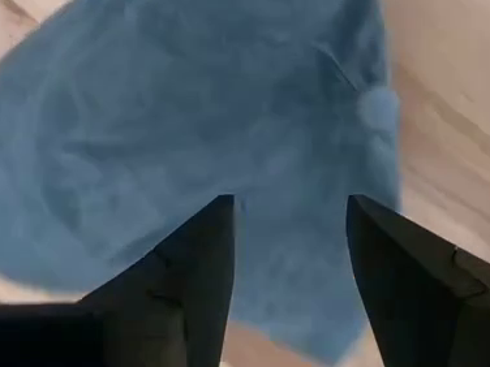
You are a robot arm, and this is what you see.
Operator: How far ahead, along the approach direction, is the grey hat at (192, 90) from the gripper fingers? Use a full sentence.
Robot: Along where the gripper points, the separation between its tips and the grey hat at (192, 90) is 7.9 cm.
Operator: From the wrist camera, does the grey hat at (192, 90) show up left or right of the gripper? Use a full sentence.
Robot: Relative to my fingers, the grey hat at (192, 90) is on my left.
